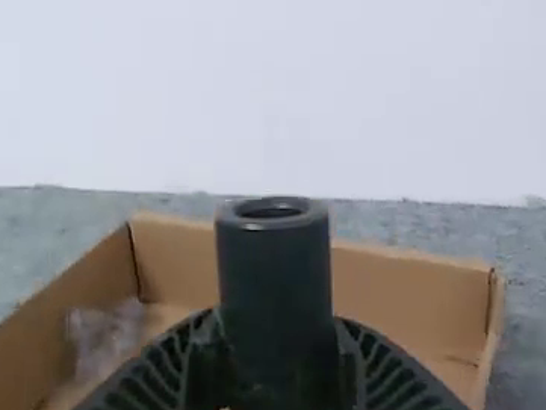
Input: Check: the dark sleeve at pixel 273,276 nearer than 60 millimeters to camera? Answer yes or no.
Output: No
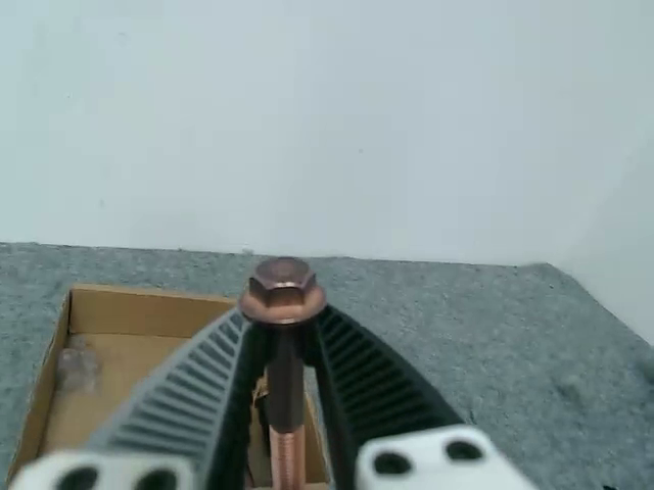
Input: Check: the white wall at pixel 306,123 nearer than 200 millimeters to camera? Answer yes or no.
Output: No
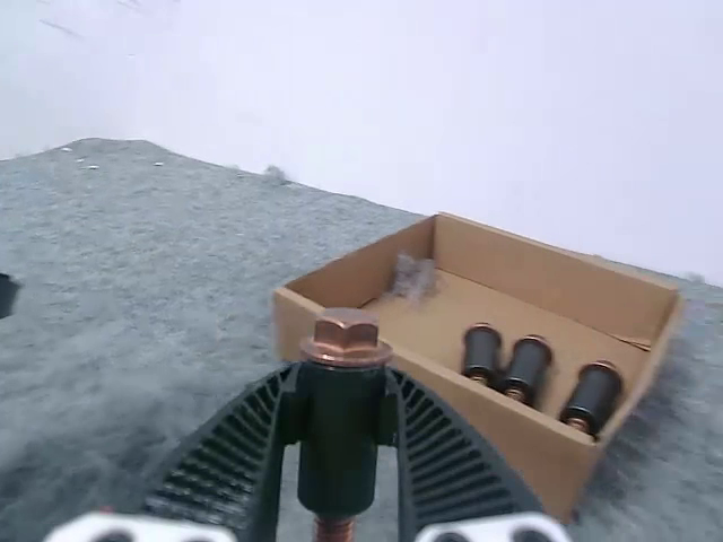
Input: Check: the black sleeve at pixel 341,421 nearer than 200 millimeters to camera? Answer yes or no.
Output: Yes
